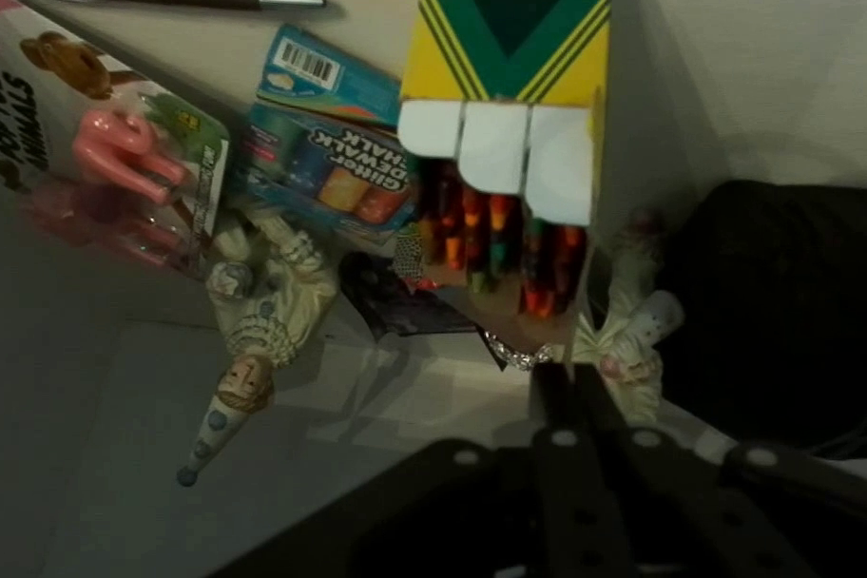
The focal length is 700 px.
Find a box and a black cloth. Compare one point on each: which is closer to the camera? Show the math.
Box: pixel (317, 80), depth ≈ 27.7 cm
Black cloth: pixel (850, 353), depth ≈ 31.7 cm
Comparison: 27.7 < 31.7
Closer: box
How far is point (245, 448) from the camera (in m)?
0.580
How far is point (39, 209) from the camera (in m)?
0.375
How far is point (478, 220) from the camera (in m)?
0.206
